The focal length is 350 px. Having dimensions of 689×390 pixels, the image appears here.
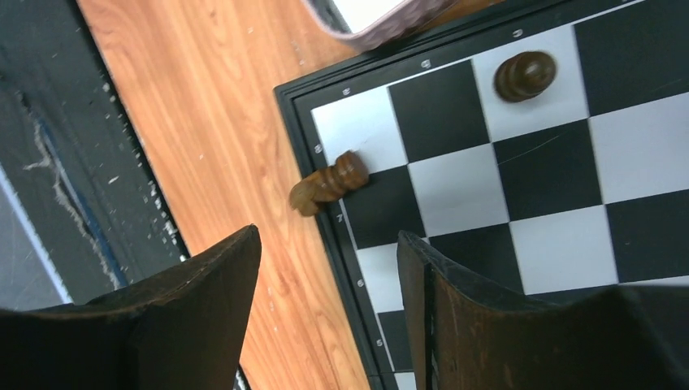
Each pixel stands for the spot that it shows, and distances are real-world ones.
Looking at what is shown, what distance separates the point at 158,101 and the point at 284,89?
95 millimetres

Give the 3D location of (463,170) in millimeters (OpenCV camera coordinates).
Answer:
(53, -10, 150)

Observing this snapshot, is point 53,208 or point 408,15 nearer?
point 408,15

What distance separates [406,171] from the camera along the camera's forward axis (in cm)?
15.6

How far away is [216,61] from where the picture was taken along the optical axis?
7.48 inches

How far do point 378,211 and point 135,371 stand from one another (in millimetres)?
119

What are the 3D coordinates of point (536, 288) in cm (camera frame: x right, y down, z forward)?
(8.7, 4.2, 15.3)

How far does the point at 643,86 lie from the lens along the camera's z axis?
0.412ft

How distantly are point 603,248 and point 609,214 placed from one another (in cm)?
1.4

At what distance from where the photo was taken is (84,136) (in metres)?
0.227

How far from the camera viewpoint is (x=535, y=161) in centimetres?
14.1

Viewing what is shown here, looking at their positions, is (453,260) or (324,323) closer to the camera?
(453,260)

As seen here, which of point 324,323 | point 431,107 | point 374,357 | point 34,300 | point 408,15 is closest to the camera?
point 408,15

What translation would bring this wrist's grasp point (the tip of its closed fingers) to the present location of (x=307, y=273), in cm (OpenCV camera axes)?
(-1.4, 3.0, 5.9)

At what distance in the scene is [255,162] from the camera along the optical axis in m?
0.199

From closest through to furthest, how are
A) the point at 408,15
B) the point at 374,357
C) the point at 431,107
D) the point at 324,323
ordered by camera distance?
the point at 408,15 < the point at 431,107 < the point at 374,357 < the point at 324,323

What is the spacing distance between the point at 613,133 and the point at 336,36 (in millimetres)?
111

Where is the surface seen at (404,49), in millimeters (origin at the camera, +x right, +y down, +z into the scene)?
(26, -59, 144)

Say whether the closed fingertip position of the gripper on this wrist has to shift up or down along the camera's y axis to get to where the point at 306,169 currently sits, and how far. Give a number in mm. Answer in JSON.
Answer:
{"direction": "up", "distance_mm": 29}

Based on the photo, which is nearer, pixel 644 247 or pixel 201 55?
pixel 644 247

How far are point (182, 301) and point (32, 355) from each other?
3.4cm

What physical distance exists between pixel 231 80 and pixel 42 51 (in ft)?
0.440

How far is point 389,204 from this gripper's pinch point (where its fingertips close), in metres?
0.034

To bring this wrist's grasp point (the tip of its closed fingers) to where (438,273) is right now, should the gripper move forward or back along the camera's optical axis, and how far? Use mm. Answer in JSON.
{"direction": "back", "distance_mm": 58}

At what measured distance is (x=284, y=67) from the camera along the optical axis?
0.181m

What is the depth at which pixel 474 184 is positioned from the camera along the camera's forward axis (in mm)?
150

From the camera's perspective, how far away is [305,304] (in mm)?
215
